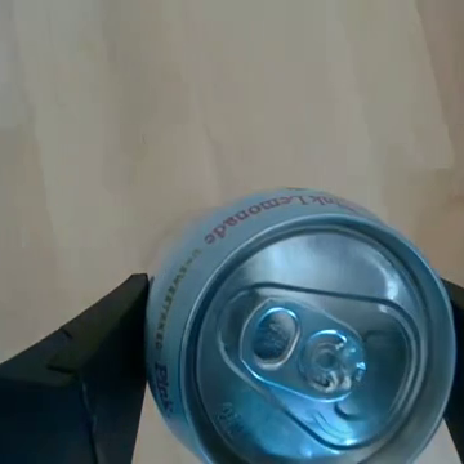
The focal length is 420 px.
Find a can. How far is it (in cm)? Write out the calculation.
Position in the image: (302, 335)
Endpoints: (146, 325), (451, 325)
Span in the image = 451 - 146 = 305 px
Actual span ≈ 6.2 cm
Depth = focal length × actual span / span in the image = 420 × 6.2 / 305 = 8.5 cm
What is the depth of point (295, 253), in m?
0.083
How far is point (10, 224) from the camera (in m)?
0.234
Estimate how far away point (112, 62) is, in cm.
24.4
